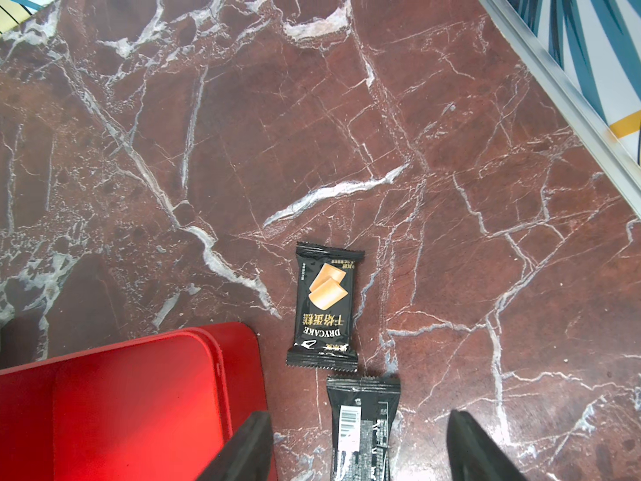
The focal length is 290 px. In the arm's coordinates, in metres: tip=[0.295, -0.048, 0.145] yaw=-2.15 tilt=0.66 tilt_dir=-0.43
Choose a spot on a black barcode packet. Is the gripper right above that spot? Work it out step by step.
Black barcode packet: at (363, 477)
Spot straight below the gripper: (378, 364)
Error right in the image: about -0.010 m
Error up in the image: about -0.067 m
Image right, in the arm's axes = (cos(yaw), sin(yaw)) = (cos(-2.15), sin(-2.15)) = (-0.547, -0.837)
Image up, in the arm's axes = (-sin(yaw), cos(yaw)) = (0.837, -0.547)
Move = error right * image right + error up * image up = -0.010 * (-0.547, -0.837) + (-0.067) * (0.837, -0.547) = (-0.051, 0.045) m
New position = tip + move = (0.295, -0.048) + (-0.051, 0.045) = (0.244, -0.003) m
Length of the move = sqrt((-0.051)^2 + 0.045^2) = 0.068 m
Lined up (within 0.02 m)? 0.068 >= 0.02, so no
